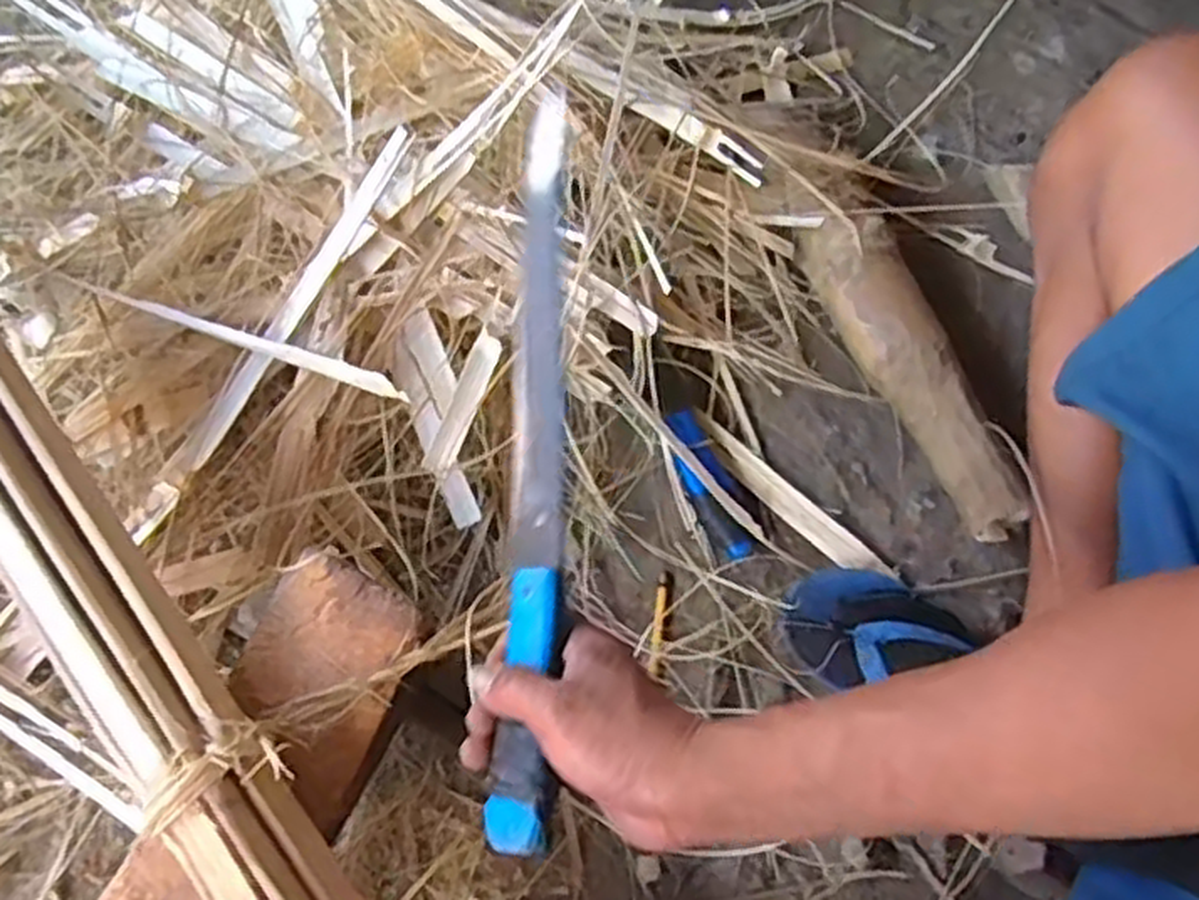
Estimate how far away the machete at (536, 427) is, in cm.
48.8
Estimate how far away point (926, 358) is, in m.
0.722
